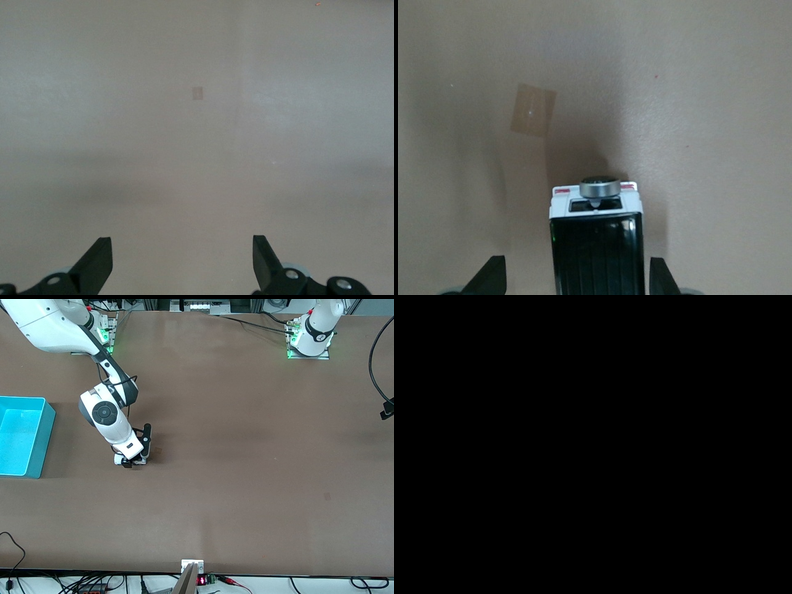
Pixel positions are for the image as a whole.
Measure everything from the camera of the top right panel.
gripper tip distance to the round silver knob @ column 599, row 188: 60 mm
